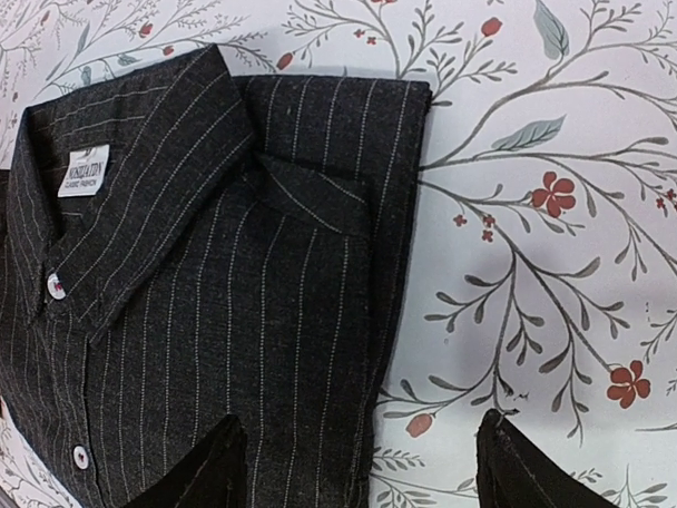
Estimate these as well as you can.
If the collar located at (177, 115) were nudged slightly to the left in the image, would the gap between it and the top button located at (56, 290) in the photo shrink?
Yes.
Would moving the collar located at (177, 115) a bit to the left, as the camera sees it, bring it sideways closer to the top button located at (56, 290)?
Yes.
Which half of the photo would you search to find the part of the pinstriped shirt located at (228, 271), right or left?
Left.
